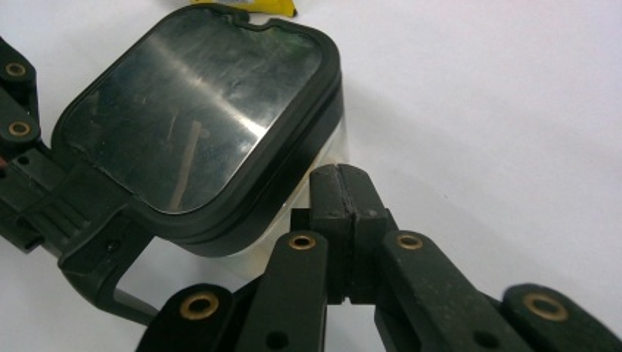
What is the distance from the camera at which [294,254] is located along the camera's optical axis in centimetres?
6.5

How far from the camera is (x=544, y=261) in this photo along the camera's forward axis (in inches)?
5.27

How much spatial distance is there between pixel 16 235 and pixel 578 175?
0.221m

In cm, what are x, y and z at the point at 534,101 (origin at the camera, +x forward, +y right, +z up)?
(17.2, 12.2, 4.0)

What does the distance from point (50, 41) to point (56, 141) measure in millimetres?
251

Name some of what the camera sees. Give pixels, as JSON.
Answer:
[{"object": "lid", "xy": [191, 110]}]

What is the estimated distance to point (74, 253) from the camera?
9.2 cm

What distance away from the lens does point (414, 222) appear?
152 mm

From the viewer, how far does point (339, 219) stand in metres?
0.076

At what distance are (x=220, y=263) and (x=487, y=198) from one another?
0.133 m

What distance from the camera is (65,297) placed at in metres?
0.164

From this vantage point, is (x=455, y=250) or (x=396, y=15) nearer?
(x=455, y=250)

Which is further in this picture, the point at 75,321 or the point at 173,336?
the point at 75,321

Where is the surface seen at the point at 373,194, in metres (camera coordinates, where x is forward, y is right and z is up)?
(0.085, 0.017, -0.005)

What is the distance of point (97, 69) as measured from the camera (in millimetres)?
249

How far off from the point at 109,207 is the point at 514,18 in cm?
24.8

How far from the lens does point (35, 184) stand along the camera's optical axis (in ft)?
0.315

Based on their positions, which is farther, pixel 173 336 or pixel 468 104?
pixel 468 104
